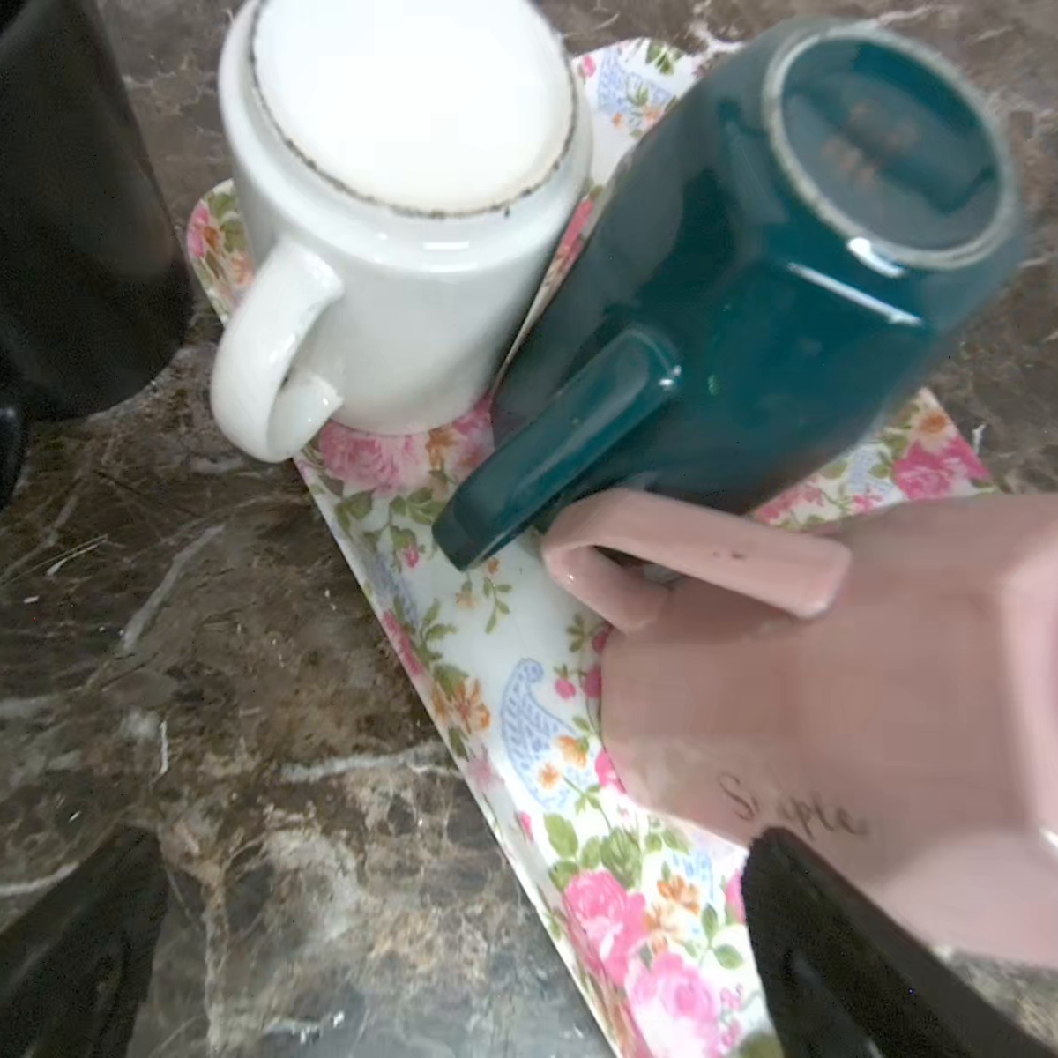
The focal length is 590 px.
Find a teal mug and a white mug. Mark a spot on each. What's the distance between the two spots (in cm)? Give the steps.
Teal mug: at (808, 229), depth ≈ 9.1 cm
White mug: at (403, 115), depth ≈ 12.0 cm
Difference across the image ≈ 7.4 cm
Depth difference = 12.0 − 9.1 = 2.9 cm
Straight-line distance = √(difference across the image² + depth difference²) = √(7.4² + 2.9²) = 7.9 cm
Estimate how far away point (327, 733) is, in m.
0.169
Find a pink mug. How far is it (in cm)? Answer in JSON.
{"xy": [991, 689], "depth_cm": 8.3}
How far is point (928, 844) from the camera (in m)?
0.090
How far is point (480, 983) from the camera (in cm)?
16.1
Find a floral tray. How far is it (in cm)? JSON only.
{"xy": [632, 883], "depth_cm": 17.2}
